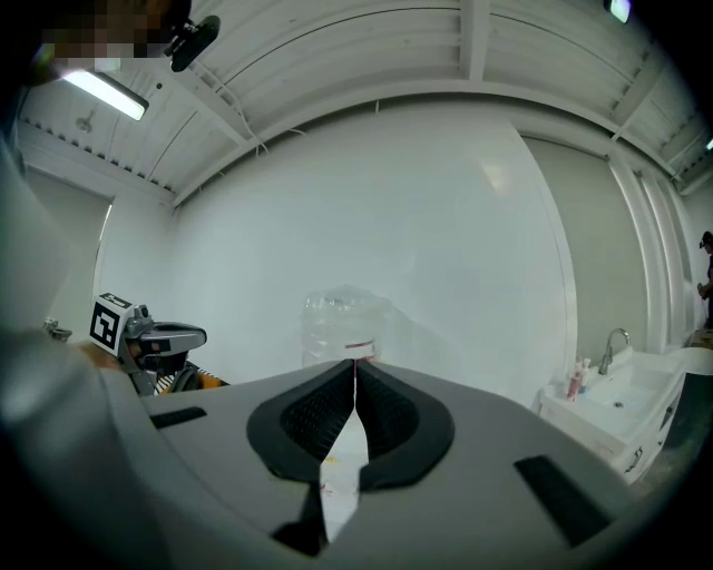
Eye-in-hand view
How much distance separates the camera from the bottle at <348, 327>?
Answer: 46.1cm
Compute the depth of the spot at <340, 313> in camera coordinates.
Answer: 46.5cm
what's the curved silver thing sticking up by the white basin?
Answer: a faucet
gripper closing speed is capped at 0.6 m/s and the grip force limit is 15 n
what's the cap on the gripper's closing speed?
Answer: the closing speed is capped at 0.6 m/s.
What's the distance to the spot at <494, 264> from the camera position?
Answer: 62.2cm
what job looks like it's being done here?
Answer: it's hard to say for sure, but the gripper seems to be facing a clear plastic object, maybe to handle something near it.
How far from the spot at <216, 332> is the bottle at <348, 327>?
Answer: 125.5cm
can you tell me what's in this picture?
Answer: it's a fisheye view over a gripper with black fingertips in a white room, with a clear plastic object ahead, another device with a black and white marker on the left, and a sink on the right.
